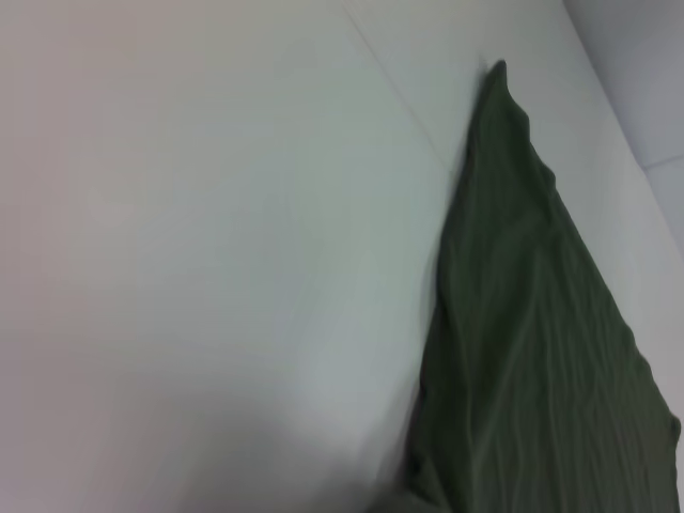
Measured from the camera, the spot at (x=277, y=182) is 298 millimeters away.
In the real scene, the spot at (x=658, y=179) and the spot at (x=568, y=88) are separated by 347 millimeters, point to point.
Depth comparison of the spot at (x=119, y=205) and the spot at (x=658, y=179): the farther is the spot at (x=658, y=179).
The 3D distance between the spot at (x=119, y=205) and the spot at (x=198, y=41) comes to 94 millimeters.
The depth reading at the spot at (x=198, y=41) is 279 millimeters.
